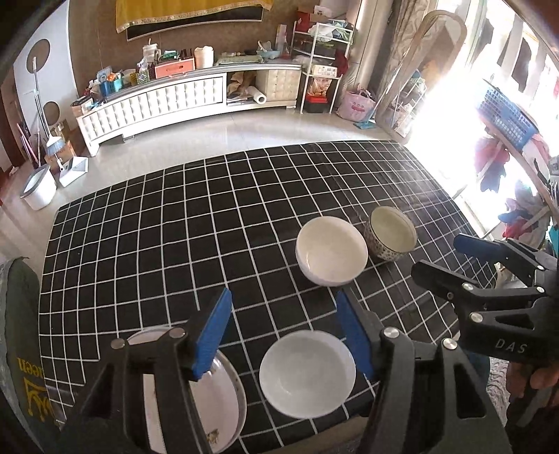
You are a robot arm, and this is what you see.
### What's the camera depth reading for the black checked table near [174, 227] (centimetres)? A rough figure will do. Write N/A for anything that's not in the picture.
35 cm

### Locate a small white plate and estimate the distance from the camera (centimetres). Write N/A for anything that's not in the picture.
[307, 372], 23 cm

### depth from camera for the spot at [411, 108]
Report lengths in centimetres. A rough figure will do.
176 cm

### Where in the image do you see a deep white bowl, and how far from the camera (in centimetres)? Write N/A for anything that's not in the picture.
[332, 250], 32 cm

